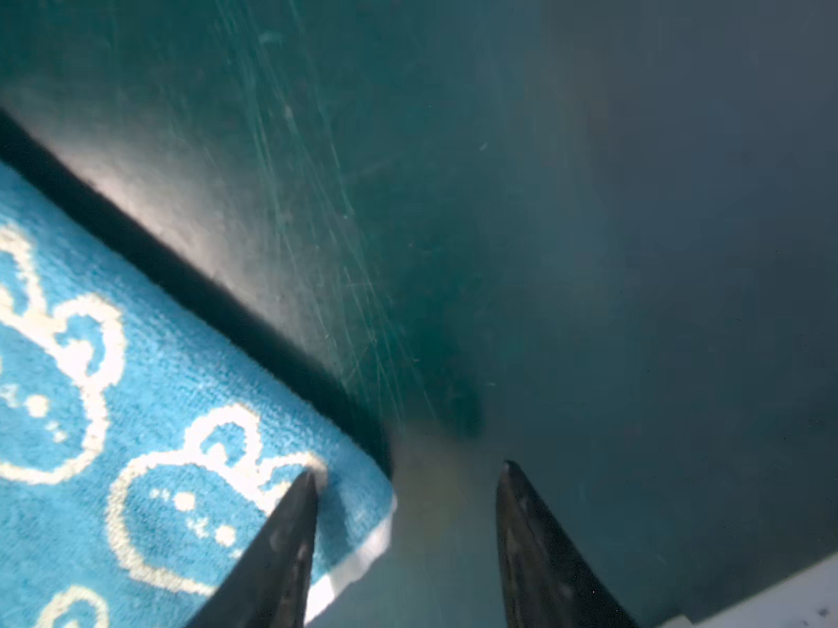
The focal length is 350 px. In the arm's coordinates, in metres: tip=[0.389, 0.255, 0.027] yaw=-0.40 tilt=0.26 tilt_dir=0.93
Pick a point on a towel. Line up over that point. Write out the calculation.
Towel: pixel (50, 381)
Going straight down, the gripper lands at: (386, 481)
Error right in the image ≈ -0.082 m
Error up in the image ≈ 0.032 m
Image right, in the arm's axes = (cos(yaw), sin(yaw)) = (cos(-0.40), sin(-0.40)) = (0.921, -0.389)
Image up, in the arm's axes = (-sin(yaw), cos(yaw)) = (0.389, 0.921)
Move = error right * image right + error up * image up = -0.082 * (0.921, -0.389) + 0.032 * (0.389, 0.921) = (-0.063, 0.061) m
Target = tip + move = (0.389, 0.255) + (-0.063, 0.061) = (0.326, 0.316) m
Length of the move = sqrt((-0.063)^2 + 0.061^2) = 0.088 m
Lined up before the move (within 0.02 m)? 0.088 >= 0.02, so no
